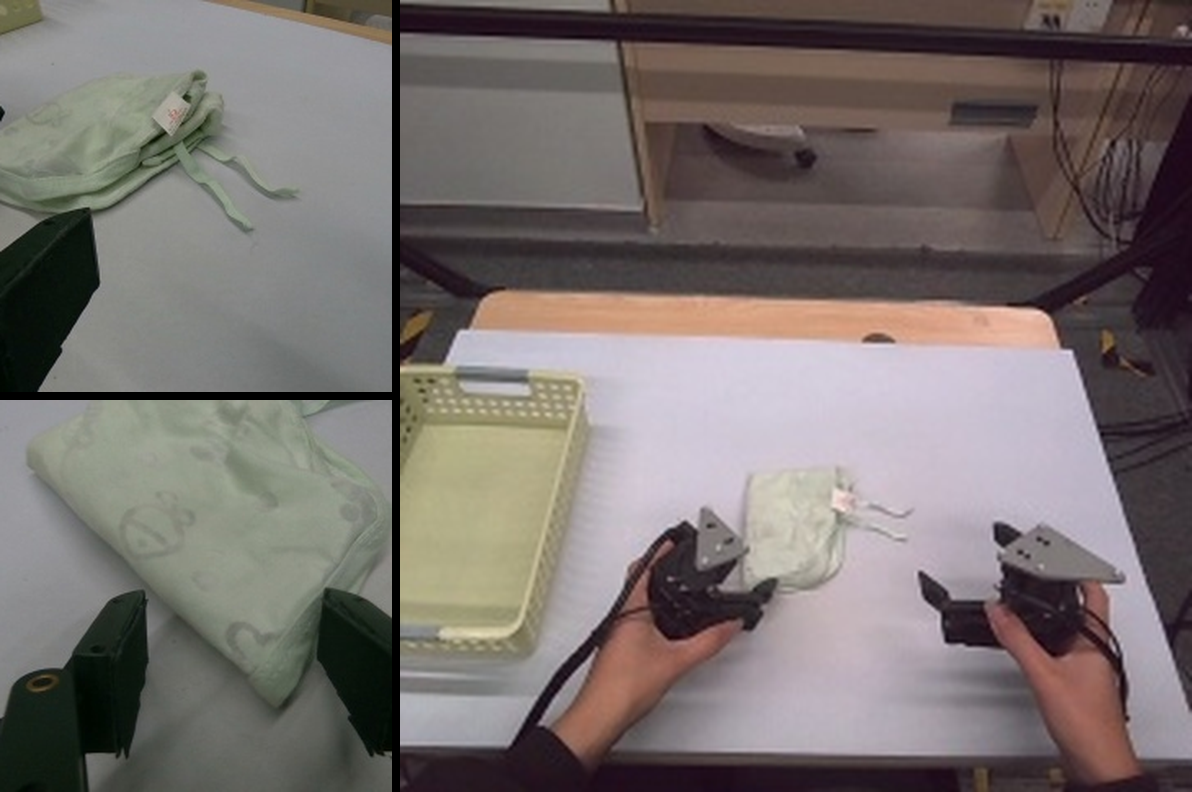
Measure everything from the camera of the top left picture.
I'm checking: the spot at (45, 110) further than 5 inches from the camera? Answer in JSON.
=> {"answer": true}
If you measured straight from the folded pale-green cloth at (87, 139) to the spot at (89, 106) with a ruler, what would you get? [inches] Answer in JSON.
=> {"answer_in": 1.4}
Compare the spot at (387, 342) with the folded pale-green cloth at (87, 139): which one is closer to the camera? Answer in JSON.
=> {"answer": "spot at (387, 342)"}
I want to know how far the spot at (330, 85) is from the camera. [inches] Answer in JSON.
=> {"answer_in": 11.2}
Find the distance between the spot at (186, 376) and the camera. [inches] Answer in JSON.
=> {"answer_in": 5.3}
Tell me how far it is between the spot at (162, 178) and the spot at (387, 342). [inches] Answer in JSON.
=> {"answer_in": 5.6}
